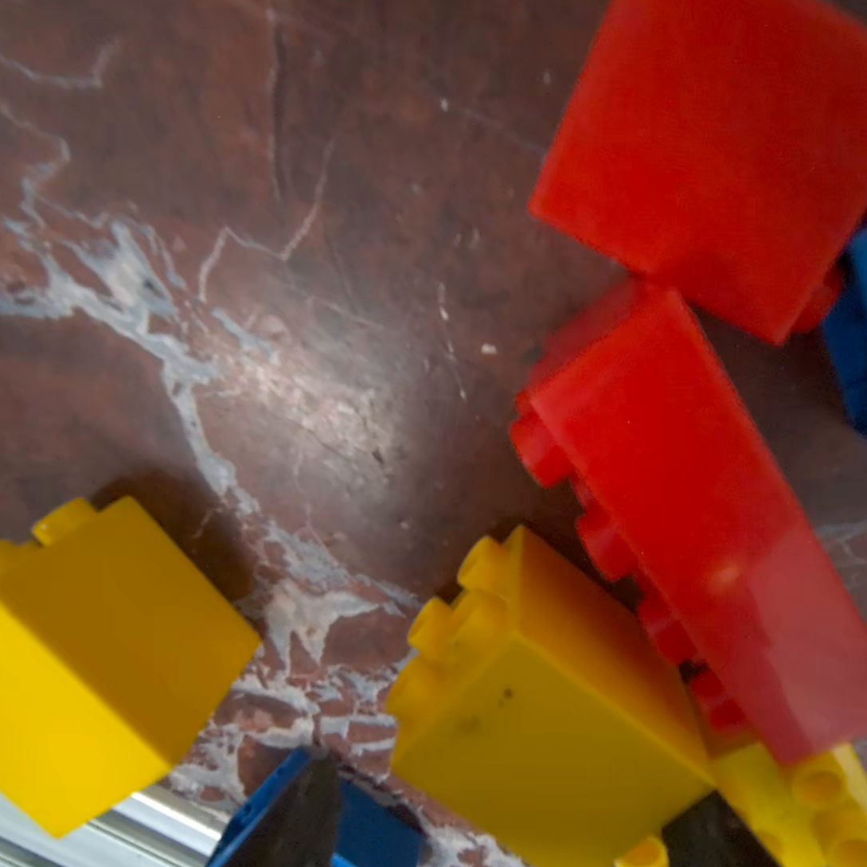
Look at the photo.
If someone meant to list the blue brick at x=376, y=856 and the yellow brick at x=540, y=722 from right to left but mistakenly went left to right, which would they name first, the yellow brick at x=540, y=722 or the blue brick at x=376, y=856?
the blue brick

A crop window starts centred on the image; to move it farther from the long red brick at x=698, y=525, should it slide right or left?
left

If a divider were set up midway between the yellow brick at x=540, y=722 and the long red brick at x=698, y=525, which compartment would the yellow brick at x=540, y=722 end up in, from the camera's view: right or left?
left

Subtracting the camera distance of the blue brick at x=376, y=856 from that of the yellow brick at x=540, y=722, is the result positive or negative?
negative

